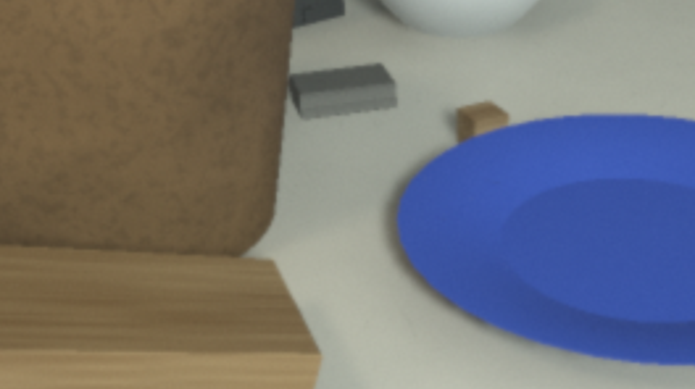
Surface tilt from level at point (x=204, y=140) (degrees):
81
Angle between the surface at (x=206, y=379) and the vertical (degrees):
0
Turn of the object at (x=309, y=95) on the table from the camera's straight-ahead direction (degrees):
78
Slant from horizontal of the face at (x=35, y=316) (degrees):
16
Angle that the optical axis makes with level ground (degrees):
28
